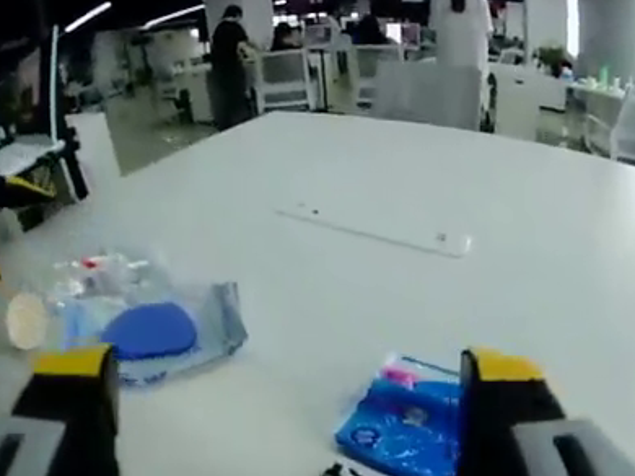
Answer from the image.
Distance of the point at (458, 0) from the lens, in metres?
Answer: 1.81 m from the camera.
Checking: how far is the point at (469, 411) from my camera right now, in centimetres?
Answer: 8 cm from the camera.
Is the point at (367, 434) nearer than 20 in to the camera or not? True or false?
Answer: True.
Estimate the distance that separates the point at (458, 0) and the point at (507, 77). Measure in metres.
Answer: It's about 0.83 m.
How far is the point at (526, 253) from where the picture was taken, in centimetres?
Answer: Roughly 41 cm.
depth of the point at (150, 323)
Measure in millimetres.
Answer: 328 mm or so.
